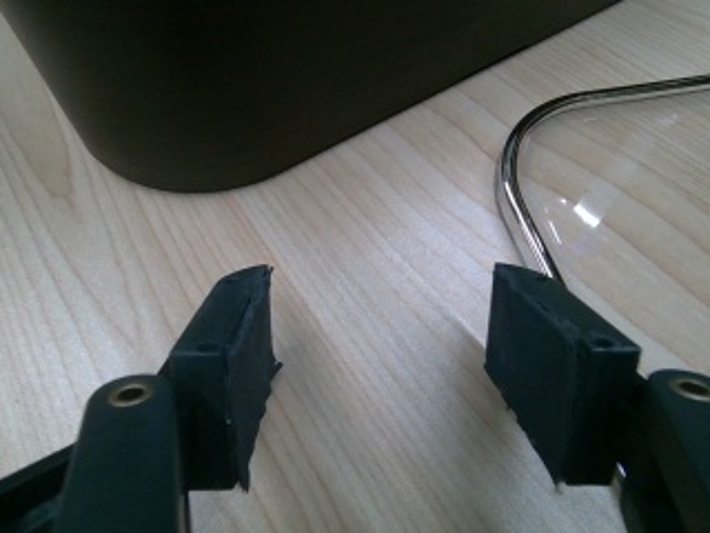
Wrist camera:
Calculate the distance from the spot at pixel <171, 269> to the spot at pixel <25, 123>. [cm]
8 centimetres
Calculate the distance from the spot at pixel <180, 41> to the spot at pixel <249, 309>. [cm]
5 centimetres
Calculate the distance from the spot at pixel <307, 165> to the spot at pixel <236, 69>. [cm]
4 centimetres
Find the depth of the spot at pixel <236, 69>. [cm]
10 centimetres
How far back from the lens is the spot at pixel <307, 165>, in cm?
14 centimetres
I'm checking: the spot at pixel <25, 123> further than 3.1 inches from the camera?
yes
